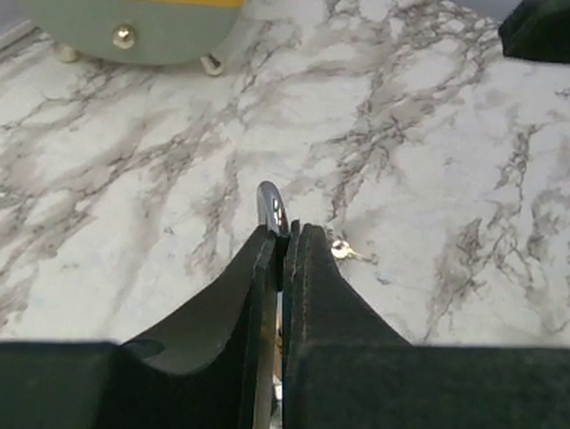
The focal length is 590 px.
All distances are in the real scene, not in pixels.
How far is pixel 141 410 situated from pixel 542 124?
605 millimetres

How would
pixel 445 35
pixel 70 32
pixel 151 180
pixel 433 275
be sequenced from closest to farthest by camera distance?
pixel 433 275
pixel 151 180
pixel 70 32
pixel 445 35

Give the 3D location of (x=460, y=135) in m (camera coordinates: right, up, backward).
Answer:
(0.171, 0.077, -0.559)

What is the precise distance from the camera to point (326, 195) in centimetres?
51.1

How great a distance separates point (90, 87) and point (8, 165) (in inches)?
4.53

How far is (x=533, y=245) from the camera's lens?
1.592ft

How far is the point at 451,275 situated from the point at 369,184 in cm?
10.9

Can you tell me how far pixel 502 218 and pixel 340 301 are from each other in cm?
44.3

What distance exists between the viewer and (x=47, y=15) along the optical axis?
1.790ft

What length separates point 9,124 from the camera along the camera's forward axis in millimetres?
552

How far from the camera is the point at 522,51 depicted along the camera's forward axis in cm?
12.0

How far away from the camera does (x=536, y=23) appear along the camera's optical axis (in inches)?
4.44

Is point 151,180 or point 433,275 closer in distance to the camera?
point 433,275

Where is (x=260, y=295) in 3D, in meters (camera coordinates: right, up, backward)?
(-0.004, -0.013, -0.100)

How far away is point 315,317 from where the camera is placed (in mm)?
88

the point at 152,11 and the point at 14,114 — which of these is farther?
the point at 14,114

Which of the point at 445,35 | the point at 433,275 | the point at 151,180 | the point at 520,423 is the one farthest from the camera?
the point at 445,35

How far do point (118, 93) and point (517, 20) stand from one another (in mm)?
517

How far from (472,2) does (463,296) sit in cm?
45.0

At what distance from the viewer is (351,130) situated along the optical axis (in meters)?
0.559

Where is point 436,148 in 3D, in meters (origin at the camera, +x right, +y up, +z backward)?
(0.145, 0.063, -0.549)

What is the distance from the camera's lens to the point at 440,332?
43.8cm
